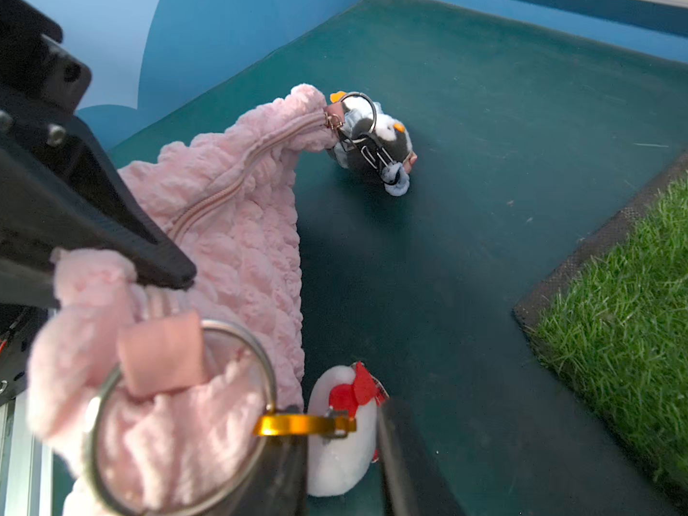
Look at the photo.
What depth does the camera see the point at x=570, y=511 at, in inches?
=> about 7.6 inches
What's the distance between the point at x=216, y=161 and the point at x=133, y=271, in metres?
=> about 0.104 metres
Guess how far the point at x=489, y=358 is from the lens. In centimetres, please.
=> about 24.5 centimetres
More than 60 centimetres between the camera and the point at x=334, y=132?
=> no
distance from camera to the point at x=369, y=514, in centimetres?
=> about 21.3 centimetres
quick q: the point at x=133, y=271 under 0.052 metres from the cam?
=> no
